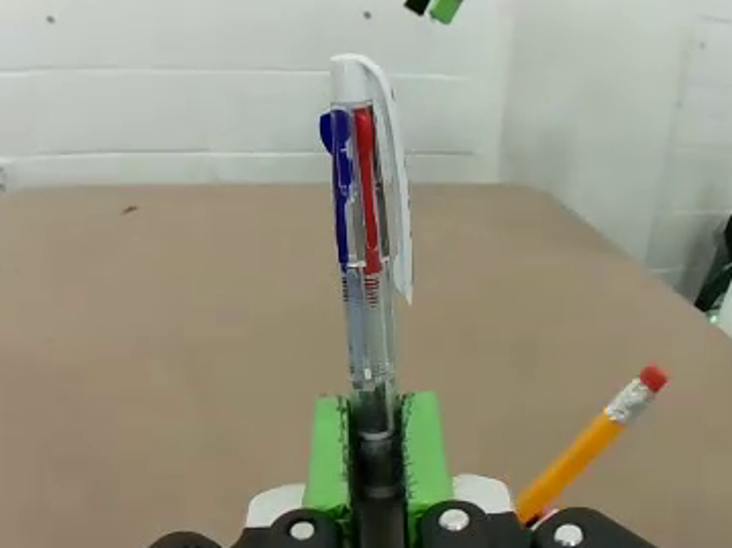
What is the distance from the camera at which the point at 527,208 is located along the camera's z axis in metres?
0.756

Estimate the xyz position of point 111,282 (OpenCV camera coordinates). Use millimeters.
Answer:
(-185, 7, 517)

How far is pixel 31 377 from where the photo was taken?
15.92 inches

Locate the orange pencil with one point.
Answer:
(586,451)

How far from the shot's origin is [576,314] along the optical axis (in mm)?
546

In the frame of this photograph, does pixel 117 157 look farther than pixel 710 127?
No

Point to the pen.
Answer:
(368,206)

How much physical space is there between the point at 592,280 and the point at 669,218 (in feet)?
5.034

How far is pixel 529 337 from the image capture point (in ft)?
1.671

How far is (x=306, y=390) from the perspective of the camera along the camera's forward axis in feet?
1.400

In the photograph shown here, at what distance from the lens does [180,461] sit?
36.0 centimetres

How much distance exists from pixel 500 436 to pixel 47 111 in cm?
137.6

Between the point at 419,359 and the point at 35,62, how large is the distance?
129.3cm

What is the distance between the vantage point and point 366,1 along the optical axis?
1522 mm

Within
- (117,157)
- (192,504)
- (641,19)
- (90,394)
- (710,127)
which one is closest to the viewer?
(192,504)

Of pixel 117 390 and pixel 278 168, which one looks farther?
pixel 278 168

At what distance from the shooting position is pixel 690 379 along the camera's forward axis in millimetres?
473

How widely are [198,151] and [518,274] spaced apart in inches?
44.81

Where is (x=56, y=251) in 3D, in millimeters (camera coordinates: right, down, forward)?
(-245, -16, 550)
